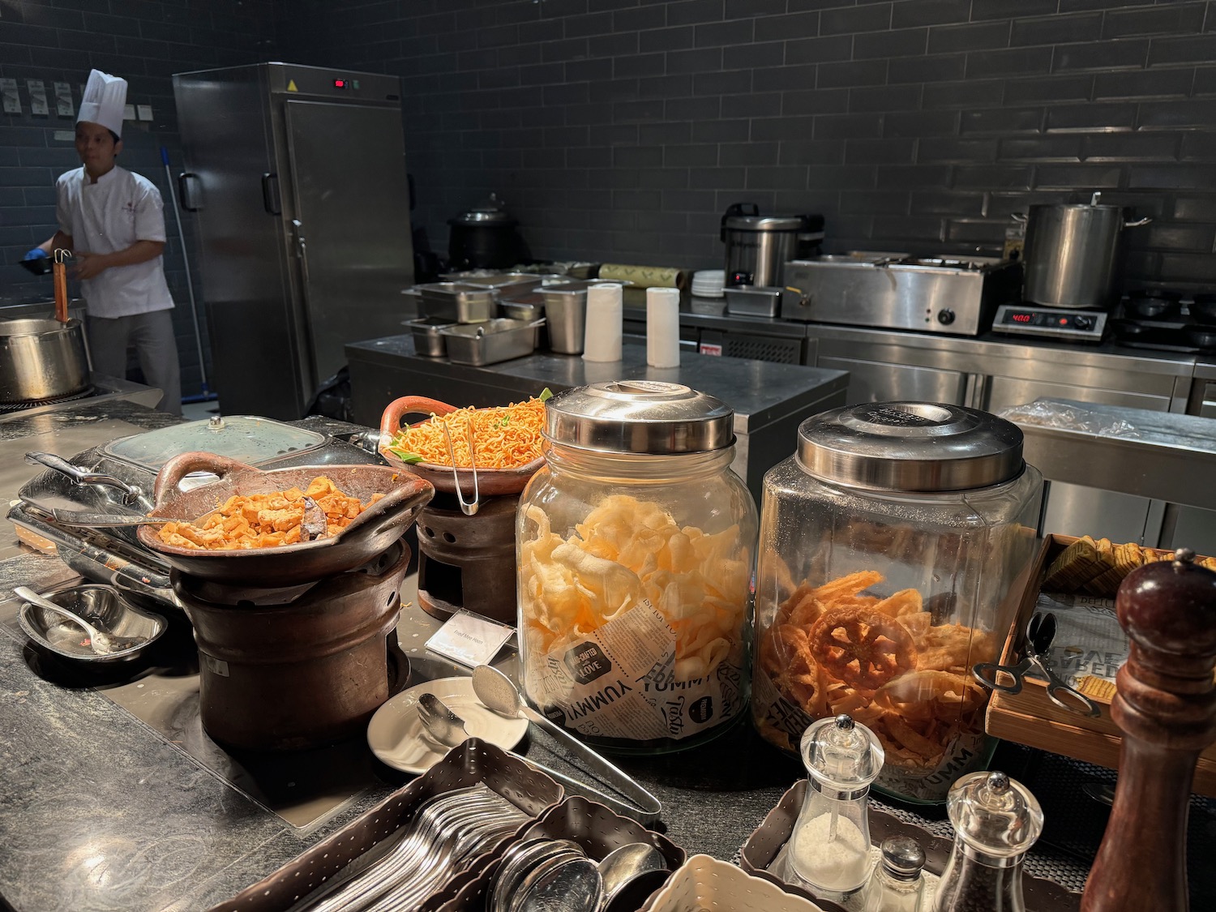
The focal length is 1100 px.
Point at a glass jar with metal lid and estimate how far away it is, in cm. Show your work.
Location: (894, 581)
Opposite edges: (875, 785), (919, 403)
Span in pixels = √((919 − 875)² + (785 − 403)²) = 385 px
Real span ≈ 29.9 cm
Depth = focal length × real span ÷ span in pixels = 1100 × 29.9 ÷ 385 = 85.4 cm
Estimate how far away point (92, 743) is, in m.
0.96
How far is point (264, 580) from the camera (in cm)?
87.7
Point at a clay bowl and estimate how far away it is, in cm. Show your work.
Location: (282, 557)
Opposite edges: (141, 525), (416, 515)
Span in pixels = √((416 − 141)² + (525 − 515)²) = 275 px
Real span ≈ 22.5 cm
Depth = focal length × real span ÷ span in pixels = 1100 × 22.5 ÷ 275 = 90.0 cm
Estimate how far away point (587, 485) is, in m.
0.93
